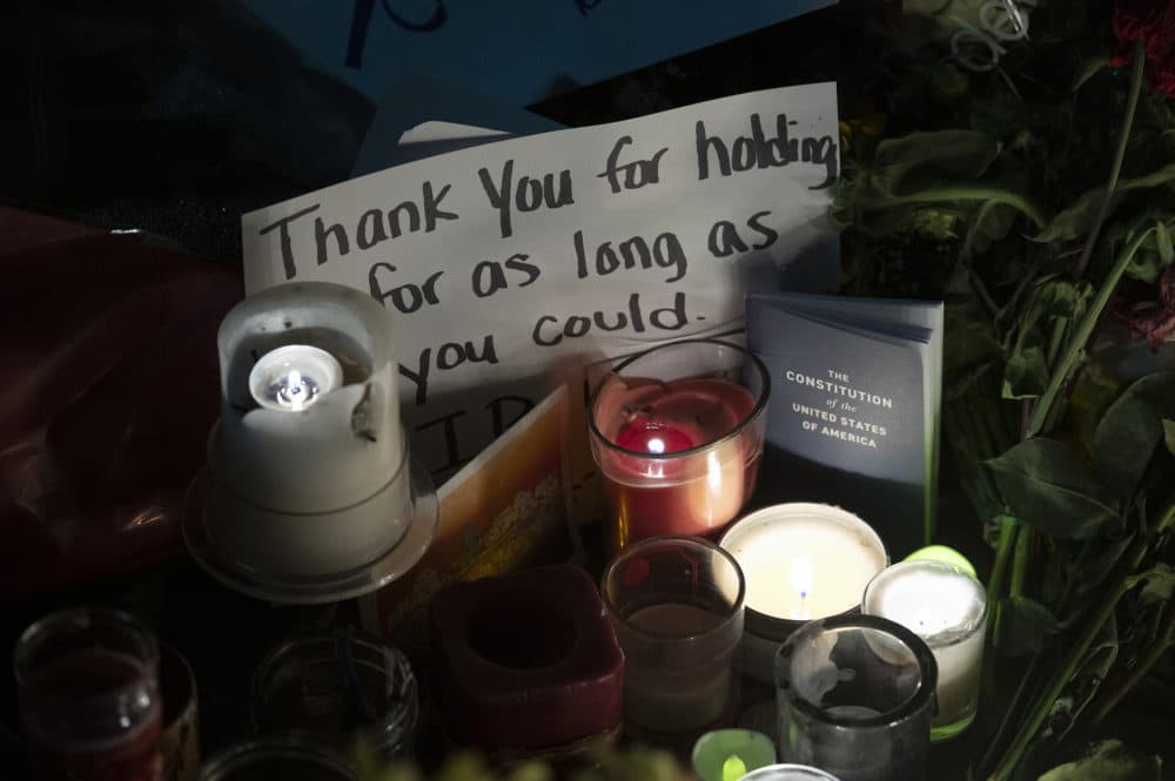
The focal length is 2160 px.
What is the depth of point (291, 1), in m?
0.90
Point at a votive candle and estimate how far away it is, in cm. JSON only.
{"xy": [940, 627], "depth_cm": 91.8}
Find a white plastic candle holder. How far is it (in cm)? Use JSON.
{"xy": [308, 451], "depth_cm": 80.6}
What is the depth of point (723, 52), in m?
0.96
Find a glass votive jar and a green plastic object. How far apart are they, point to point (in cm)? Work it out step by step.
Glass votive jar: pixel (679, 438), depth ≈ 97.3 cm
Green plastic object: pixel (944, 558), depth ≈ 93.7 cm
Difference across the image ≈ 12.4 cm
Depth difference = 97.3 - 93.7 = 3.6 cm
Straight-line distance = √(difference across the image² + depth difference²) = √(12.4² + 3.6²) = 12.9 cm
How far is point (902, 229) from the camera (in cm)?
96.3
